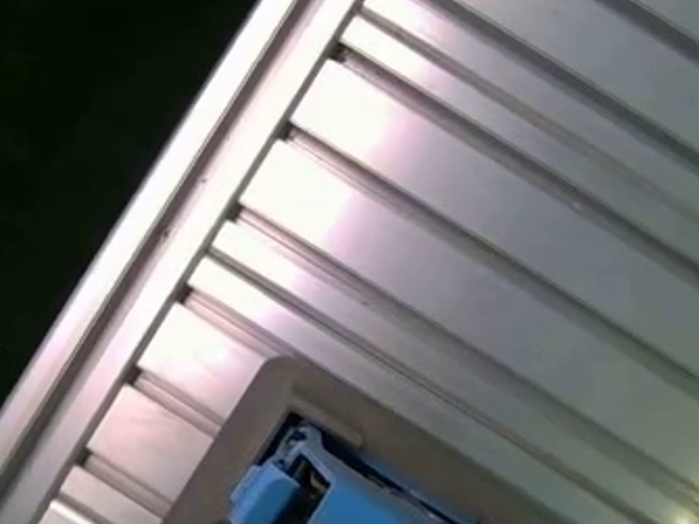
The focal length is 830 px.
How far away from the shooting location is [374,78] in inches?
13.90

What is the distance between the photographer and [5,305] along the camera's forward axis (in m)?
1.13

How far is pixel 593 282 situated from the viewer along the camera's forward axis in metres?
0.34

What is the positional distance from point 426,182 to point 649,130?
0.314 feet

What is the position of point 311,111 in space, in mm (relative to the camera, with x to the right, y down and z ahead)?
(-16, -62, 350)

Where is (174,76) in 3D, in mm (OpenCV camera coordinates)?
(-246, -258, 1176)

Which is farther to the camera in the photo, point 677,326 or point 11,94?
point 11,94

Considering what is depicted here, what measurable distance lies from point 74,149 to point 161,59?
17.6 centimetres

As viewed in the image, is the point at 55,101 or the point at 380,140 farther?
the point at 55,101

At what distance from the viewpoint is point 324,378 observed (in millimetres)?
334

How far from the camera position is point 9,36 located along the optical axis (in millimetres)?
1174

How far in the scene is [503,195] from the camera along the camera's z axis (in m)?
0.35

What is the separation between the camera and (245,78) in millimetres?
349

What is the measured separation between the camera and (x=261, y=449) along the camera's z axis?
0.957 ft

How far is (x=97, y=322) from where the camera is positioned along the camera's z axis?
0.34m

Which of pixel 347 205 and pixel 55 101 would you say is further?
pixel 55 101

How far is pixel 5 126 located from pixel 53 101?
0.08 meters

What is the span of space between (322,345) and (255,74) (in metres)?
0.12

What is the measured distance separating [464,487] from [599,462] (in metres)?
0.06

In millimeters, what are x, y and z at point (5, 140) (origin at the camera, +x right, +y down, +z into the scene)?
(-482, -168, 1157)

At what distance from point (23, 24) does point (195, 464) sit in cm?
102.1
